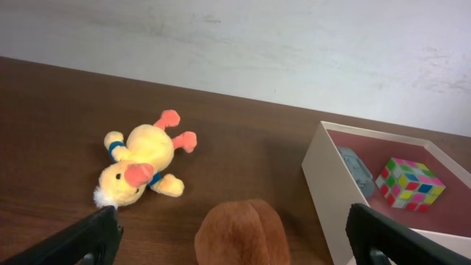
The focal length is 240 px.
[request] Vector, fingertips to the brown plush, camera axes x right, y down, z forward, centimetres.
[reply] 0.5, 4.9, 9.2
